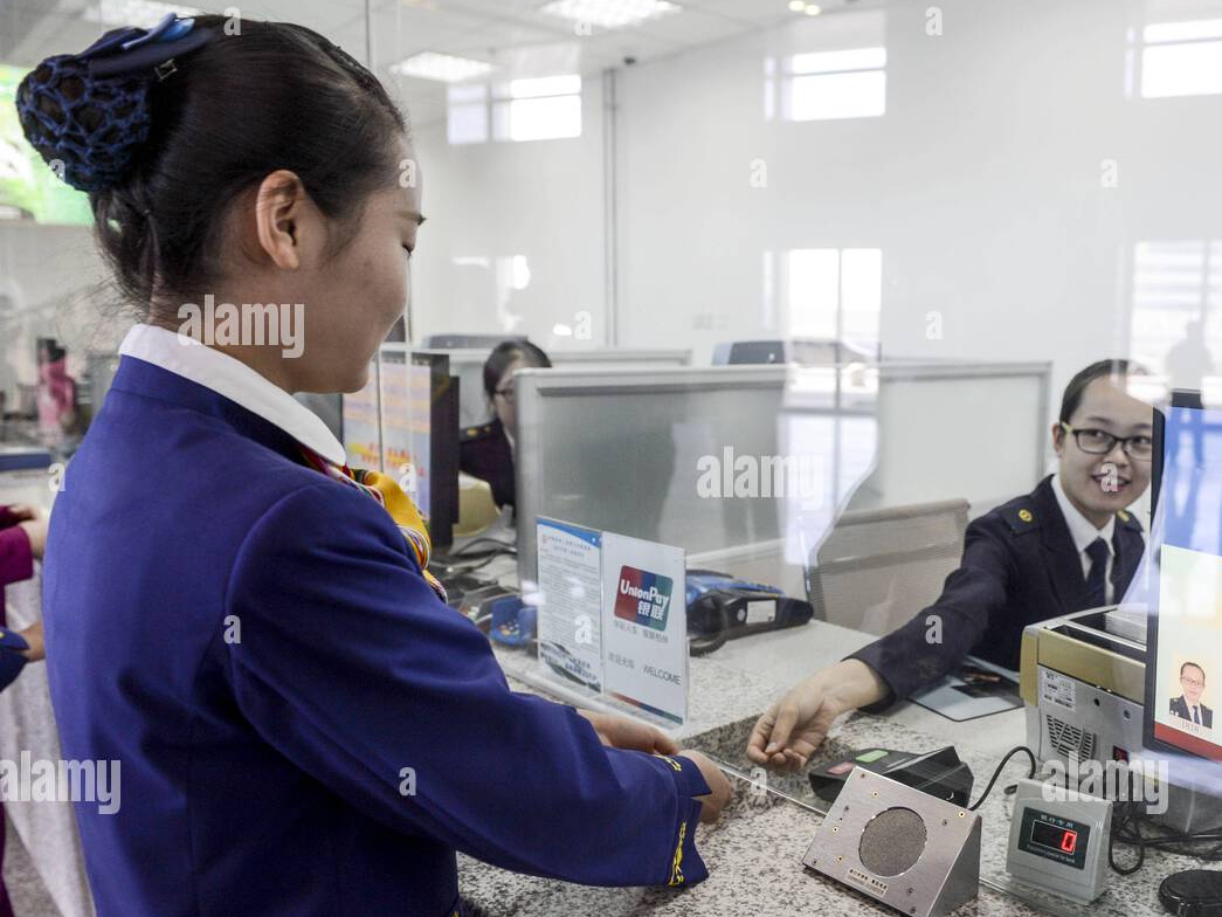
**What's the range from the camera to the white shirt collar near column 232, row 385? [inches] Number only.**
35.9

